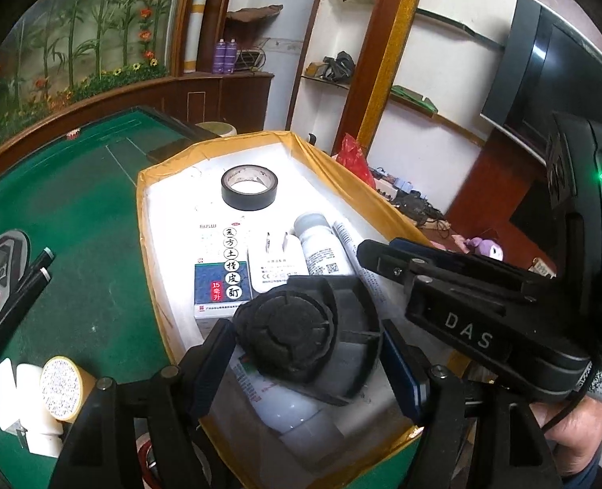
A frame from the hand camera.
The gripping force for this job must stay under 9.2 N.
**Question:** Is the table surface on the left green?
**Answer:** Yes, it is green.

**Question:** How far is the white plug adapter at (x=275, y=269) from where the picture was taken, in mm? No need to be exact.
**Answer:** 164 mm.

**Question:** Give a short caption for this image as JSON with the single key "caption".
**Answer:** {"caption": "A black gripper over a yellow-edged box of small household items"}

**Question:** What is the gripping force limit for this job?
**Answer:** 9.2 N

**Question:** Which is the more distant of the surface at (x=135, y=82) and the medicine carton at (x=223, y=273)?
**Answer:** The surface at (x=135, y=82).

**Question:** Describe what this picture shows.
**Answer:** A black gripper reaches over a white box with yellow edges holding tape, a small carton, a plug adapter and bottles, beside a green table in a cluttered room.

